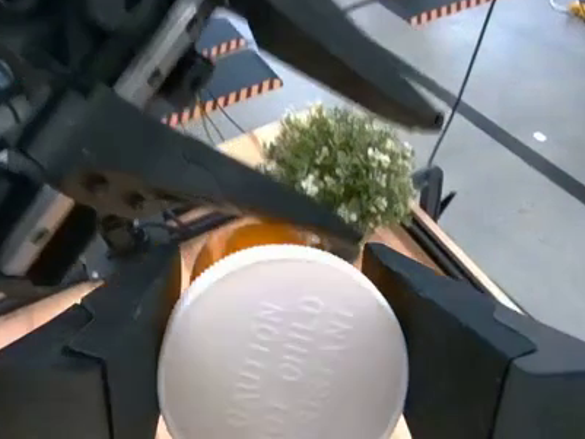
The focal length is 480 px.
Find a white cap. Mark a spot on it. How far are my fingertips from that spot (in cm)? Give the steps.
Where the fingertips would meet: pixel (278, 259), depth ≈ 10.9 cm
White cap: pixel (283, 360), depth ≈ 8.2 cm
Forward = object depth − fingertip depth = 8.2 − 10.9 = -2.7 cm
Right of the fingertips ≈ -0.2 cm
Down from the fingertips ≈ 1.3 cm
Straight-line distance = √(forward² + right² + down²) = √((-2.7)² + (-0.2)² + 1.3²) = 3.0 cm
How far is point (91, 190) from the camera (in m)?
0.13
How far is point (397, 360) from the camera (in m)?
0.08
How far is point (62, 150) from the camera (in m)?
0.12
